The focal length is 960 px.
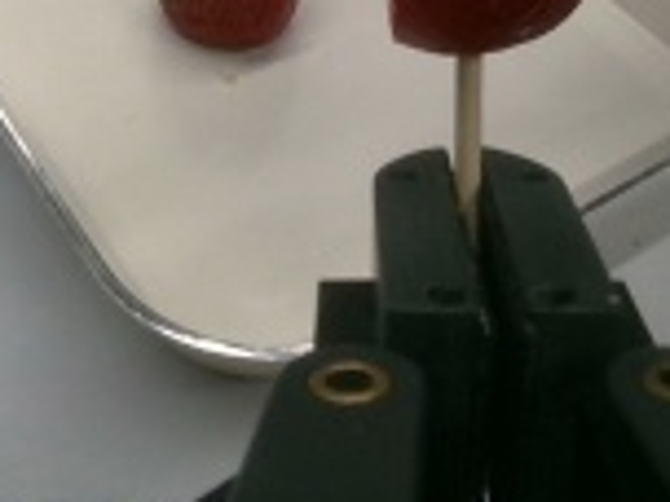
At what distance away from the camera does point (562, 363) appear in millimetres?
73

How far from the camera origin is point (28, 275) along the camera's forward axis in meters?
0.161

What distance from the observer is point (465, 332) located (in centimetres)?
7.6

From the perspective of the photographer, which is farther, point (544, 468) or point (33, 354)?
point (33, 354)

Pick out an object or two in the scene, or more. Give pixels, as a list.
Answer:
- thin wooden skewer (465, 116)

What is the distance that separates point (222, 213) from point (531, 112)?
0.230 ft

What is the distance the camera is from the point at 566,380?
0.242ft

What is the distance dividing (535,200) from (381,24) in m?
0.126

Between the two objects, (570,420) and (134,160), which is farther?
(134,160)

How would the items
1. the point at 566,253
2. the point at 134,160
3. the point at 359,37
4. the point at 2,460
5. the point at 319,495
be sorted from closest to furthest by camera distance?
the point at 319,495 < the point at 566,253 < the point at 2,460 < the point at 134,160 < the point at 359,37

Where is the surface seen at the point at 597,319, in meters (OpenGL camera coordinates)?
(0.020, -0.005, -0.073)

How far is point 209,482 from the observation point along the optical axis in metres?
0.144

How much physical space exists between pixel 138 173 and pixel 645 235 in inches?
3.82

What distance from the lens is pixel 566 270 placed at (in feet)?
0.259

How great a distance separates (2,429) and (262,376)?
39 mm

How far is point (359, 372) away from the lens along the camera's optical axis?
7.2cm

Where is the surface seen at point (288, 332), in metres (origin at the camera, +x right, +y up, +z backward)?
(-0.007, -0.013, -0.158)

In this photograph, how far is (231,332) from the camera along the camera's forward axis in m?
0.157
